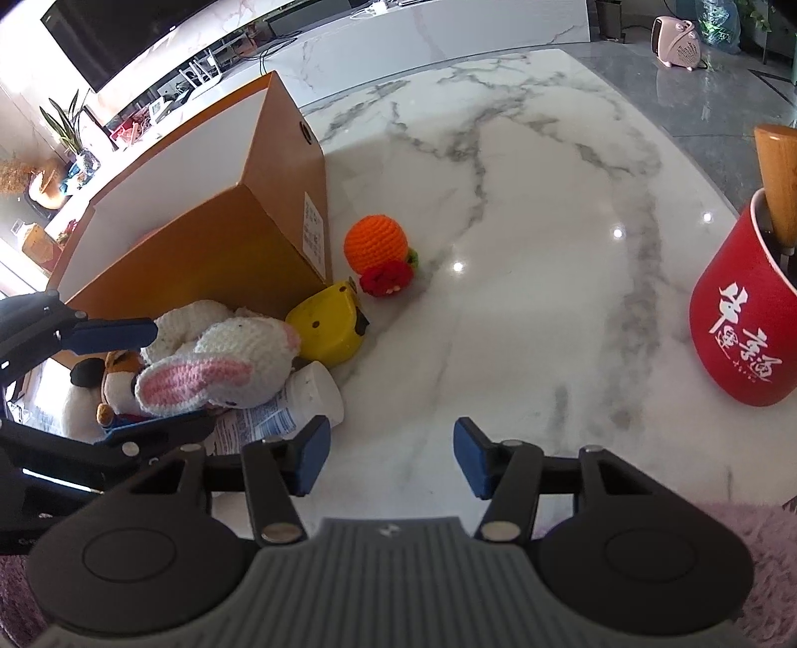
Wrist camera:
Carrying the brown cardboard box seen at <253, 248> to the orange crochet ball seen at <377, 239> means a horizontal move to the right in the frame.
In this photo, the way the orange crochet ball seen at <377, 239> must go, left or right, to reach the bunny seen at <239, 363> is left.
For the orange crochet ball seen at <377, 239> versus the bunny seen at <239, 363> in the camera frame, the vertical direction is up.
